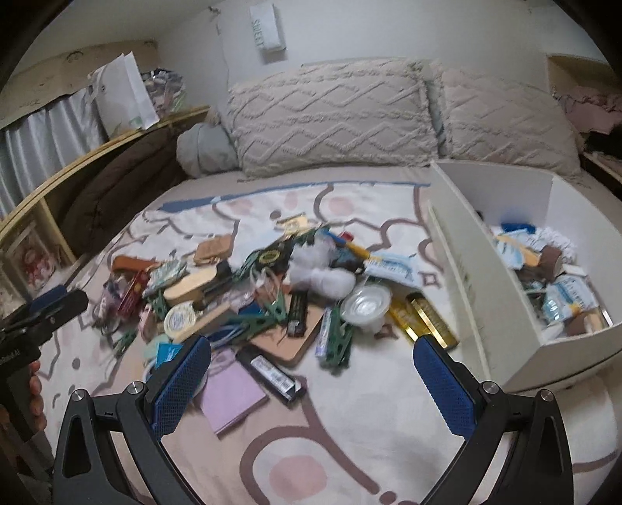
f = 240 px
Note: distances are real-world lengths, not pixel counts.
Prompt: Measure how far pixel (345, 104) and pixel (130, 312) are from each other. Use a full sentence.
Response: Taking depth into account, pixel (345, 104) and pixel (130, 312) are 742 millimetres apart.

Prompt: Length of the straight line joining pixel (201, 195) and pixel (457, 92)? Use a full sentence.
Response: In the real scene, pixel (201, 195) and pixel (457, 92) are separated by 906 millimetres, point to point.

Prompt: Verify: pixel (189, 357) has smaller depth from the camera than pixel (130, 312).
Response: Yes

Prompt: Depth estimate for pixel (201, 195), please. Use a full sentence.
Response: In this image, the depth of pixel (201, 195) is roughly 710 millimetres.

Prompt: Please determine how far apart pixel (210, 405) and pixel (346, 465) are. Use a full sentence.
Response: The estimated distance from pixel (346, 465) to pixel (210, 405) is 139 millimetres.

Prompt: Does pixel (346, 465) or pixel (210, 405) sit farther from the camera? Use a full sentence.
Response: Checking pixel (346, 465) against pixel (210, 405), the farther from the camera turns out to be pixel (210, 405).

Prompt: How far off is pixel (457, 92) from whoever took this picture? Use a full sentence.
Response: From the lens, pixel (457, 92) is about 501 millimetres away.

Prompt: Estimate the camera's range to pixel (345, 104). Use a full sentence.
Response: The depth of pixel (345, 104) is 598 millimetres.

